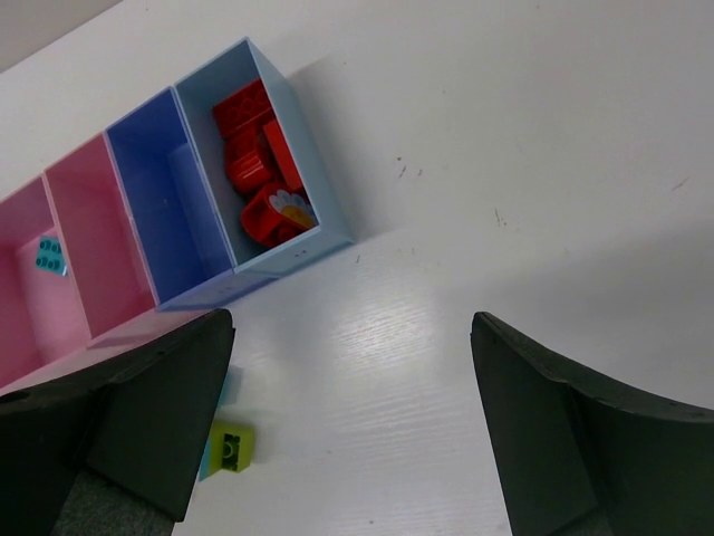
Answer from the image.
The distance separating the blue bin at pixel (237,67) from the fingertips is 291 mm.
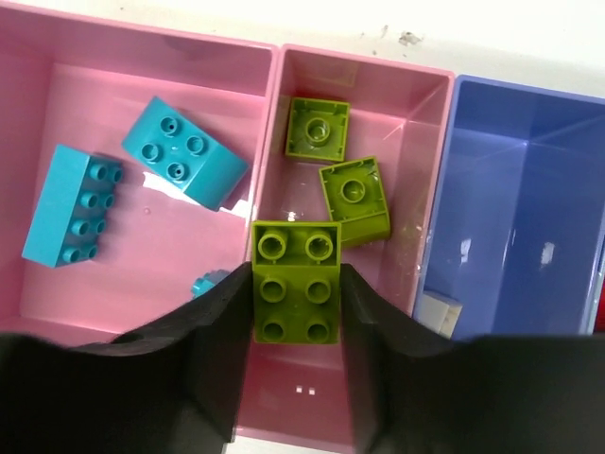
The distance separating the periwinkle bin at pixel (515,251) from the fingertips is 143 mm.
